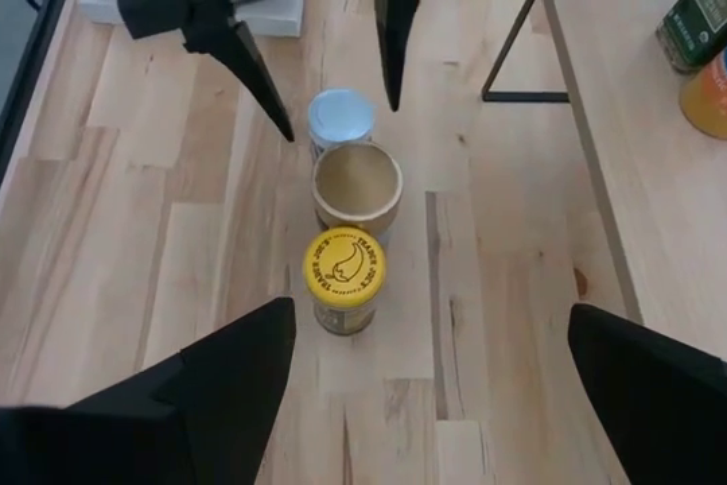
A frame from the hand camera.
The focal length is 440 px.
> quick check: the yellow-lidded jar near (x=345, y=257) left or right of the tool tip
left
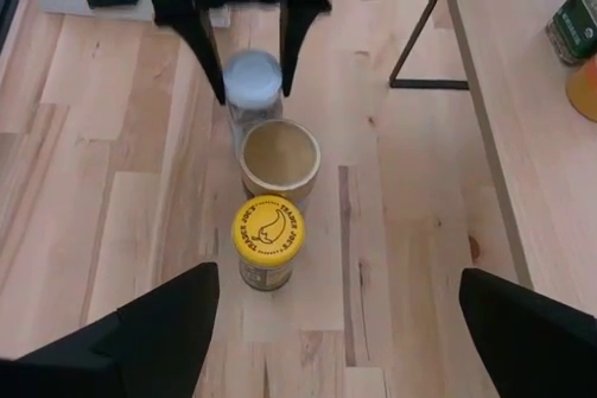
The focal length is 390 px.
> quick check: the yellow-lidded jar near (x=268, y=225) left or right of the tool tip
left
